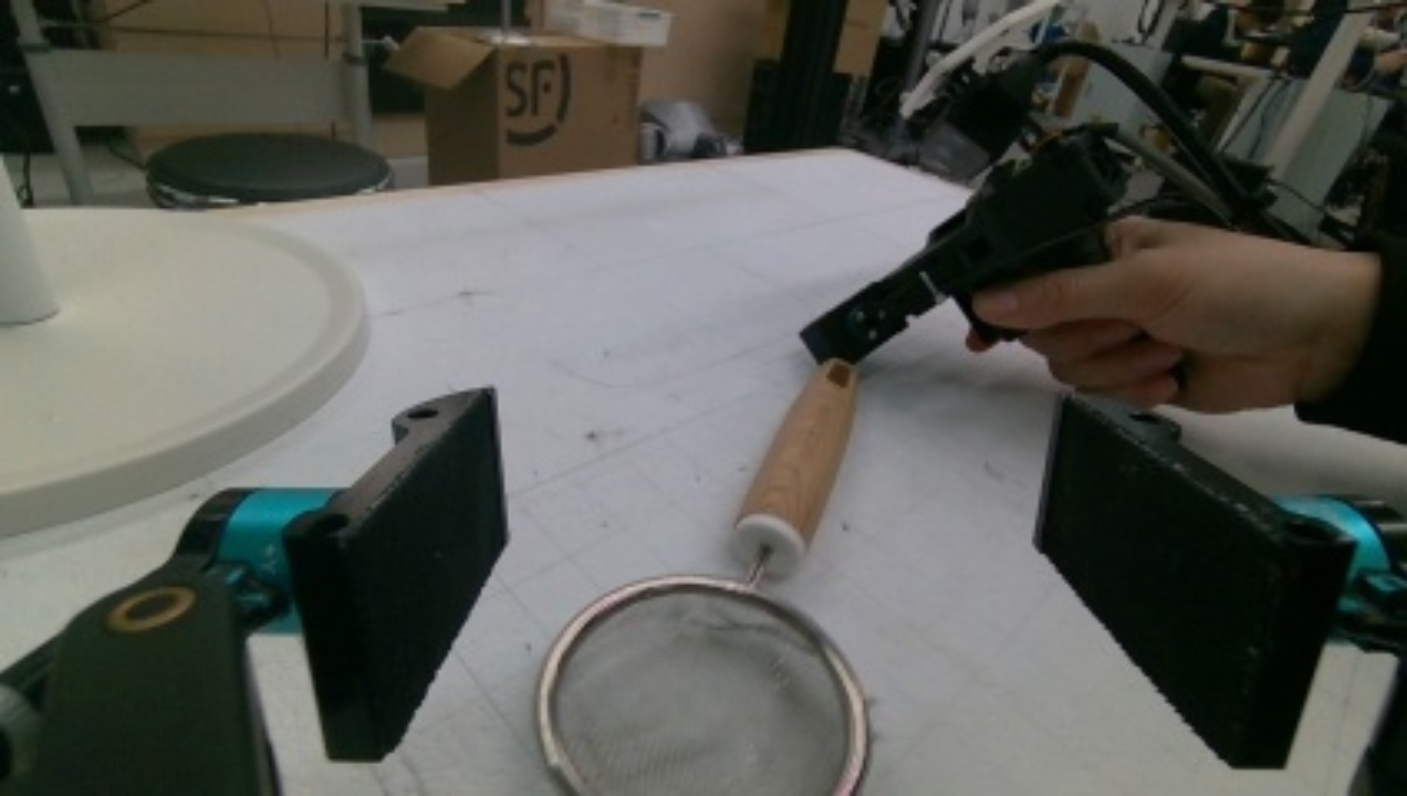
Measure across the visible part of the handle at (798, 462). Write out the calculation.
Actual size ≈ 2.1 cm
Edges: (772, 451), (833, 477)
Size in pixels = sqrt((833 - 772)^2 + (477 - 451)^2) = 66 px
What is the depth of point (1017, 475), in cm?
26.9
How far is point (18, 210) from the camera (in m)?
0.227
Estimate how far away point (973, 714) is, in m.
0.177
